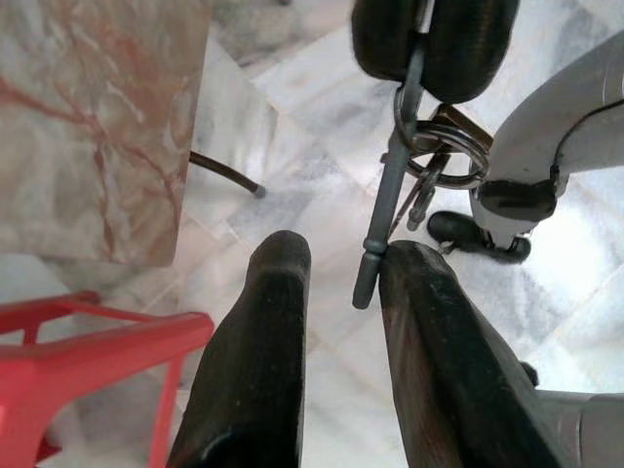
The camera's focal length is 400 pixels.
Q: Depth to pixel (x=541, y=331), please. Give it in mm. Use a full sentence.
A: Pixel (x=541, y=331) sits 730 mm from the camera.
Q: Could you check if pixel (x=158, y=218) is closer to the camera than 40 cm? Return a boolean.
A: false
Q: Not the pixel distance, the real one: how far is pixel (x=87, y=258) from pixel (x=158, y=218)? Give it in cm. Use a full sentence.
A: Taking depth into account, pixel (x=87, y=258) and pixel (x=158, y=218) are 14.4 cm apart.
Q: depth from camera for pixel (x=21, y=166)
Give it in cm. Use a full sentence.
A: The z-distance from the camera to pixel (x=21, y=166) is 37.2 cm.
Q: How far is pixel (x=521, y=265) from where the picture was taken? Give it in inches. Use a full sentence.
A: In this image, the depth of pixel (x=521, y=265) is roughly 29.5 in.
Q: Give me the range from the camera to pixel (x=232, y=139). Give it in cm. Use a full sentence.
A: Along the camera's viewing axis, pixel (x=232, y=139) is 90.0 cm out.
